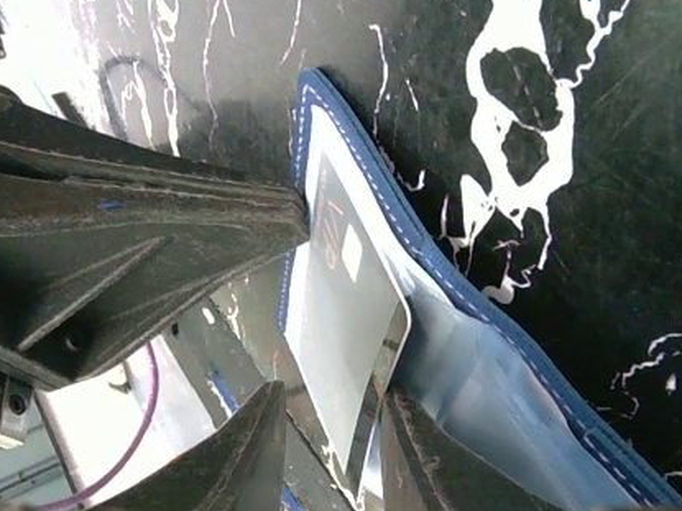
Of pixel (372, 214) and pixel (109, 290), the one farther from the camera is pixel (109, 290).
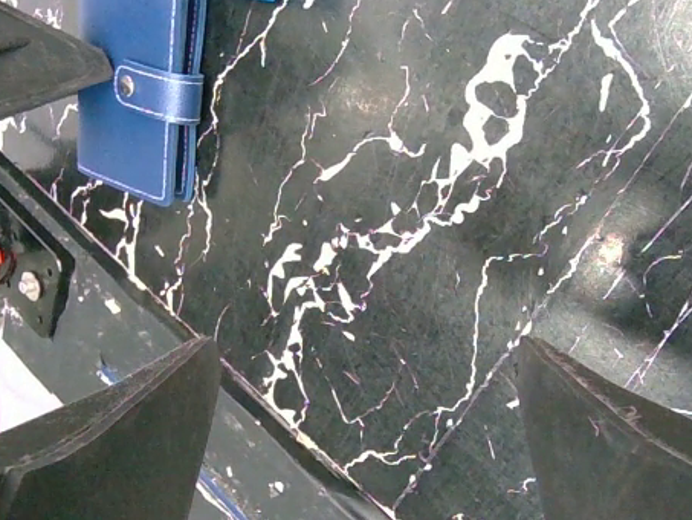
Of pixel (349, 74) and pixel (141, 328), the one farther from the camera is pixel (141, 328).
